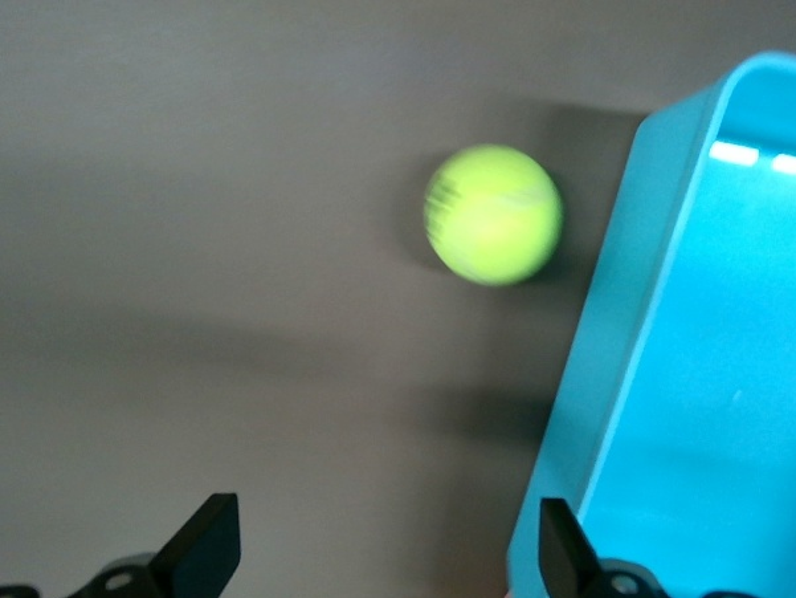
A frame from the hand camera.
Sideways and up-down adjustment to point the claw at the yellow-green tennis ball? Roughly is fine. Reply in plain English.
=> Slide 40 mm to the right and 101 mm up.
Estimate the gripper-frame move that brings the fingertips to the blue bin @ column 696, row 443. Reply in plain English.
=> The TCP reaches the blue bin @ column 696, row 443 after a tool-frame translation of 185 mm to the right, 38 mm down and 158 mm forward.
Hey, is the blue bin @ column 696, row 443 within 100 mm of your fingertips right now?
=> no
